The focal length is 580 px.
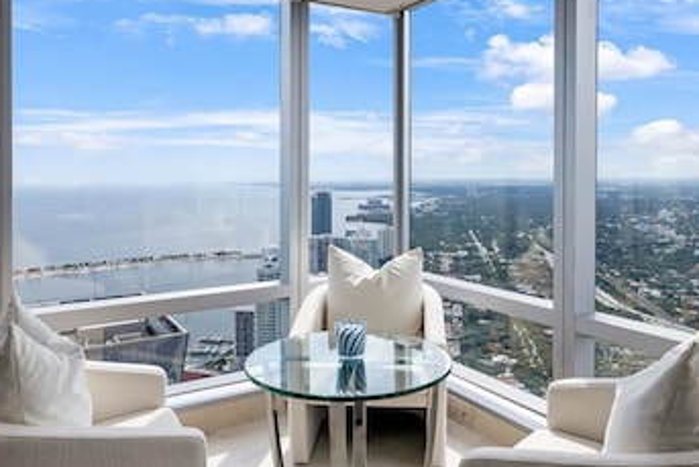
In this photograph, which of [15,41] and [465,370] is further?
[465,370]

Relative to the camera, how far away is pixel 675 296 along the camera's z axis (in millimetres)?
2433

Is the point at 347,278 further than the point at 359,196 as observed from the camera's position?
No

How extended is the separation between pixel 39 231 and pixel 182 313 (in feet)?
2.90

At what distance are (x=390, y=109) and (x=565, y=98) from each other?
147 cm

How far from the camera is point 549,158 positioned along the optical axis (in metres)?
2.92

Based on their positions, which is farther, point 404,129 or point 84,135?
point 404,129

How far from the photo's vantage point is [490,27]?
3.25m

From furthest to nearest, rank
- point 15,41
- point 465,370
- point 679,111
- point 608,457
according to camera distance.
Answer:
point 465,370 → point 15,41 → point 679,111 → point 608,457

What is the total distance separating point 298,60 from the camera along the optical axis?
366 cm

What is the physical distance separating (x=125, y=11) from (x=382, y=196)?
2.00m

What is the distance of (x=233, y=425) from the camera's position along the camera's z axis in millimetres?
3470

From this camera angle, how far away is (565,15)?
2.70m

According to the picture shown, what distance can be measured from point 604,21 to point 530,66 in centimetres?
46

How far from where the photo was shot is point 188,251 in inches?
138

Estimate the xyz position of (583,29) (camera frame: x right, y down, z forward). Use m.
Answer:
(1.14, -0.99, 2.67)

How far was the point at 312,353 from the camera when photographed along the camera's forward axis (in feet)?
8.10

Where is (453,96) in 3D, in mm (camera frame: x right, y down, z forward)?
(661, -872, 3558)

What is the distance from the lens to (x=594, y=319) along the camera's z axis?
2737 mm

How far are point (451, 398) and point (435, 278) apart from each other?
0.75 meters

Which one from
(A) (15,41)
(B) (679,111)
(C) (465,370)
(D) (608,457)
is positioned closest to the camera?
(D) (608,457)

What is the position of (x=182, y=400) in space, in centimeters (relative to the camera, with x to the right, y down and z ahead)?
(-93, 92, 337)

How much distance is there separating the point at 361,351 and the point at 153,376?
2.78 ft
